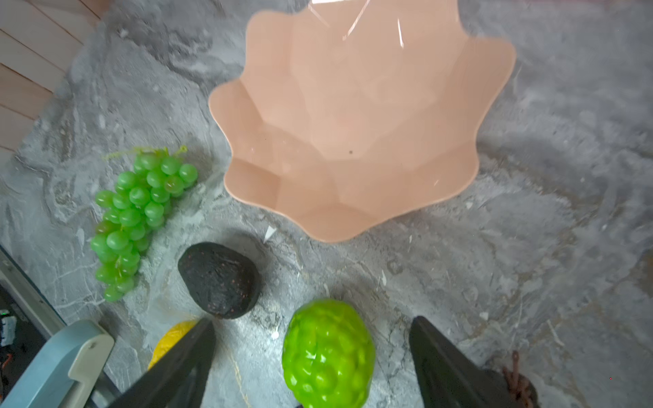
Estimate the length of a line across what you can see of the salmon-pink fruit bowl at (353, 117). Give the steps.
Physical size ≈ 23.1 cm
Edge pixels: (215, 121), (482, 121)
Size in the image = 482 - 215 = 267 px
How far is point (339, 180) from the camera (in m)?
0.220
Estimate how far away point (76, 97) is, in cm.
42.5
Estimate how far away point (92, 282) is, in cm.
30.3
